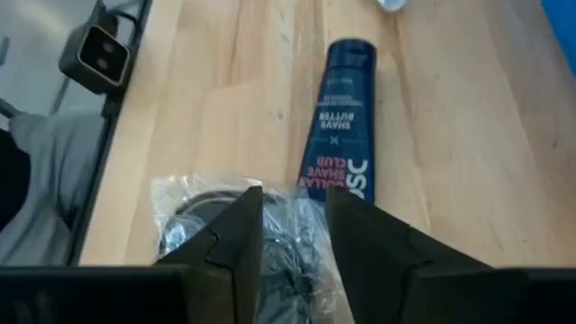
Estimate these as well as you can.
Q: Robot gripper question: is the blue bin at (558,1) more than 0.06 m from the fingertips in a straight line? (yes/no)
A: Yes.
Q: is the robot's hand on the left or right of the navy bottle at (337,156) in this shot?
A: left
Q: Up or down in the image: which way must the blue bin at (558,1) move to reach the navy bottle at (337,156)?
A: down
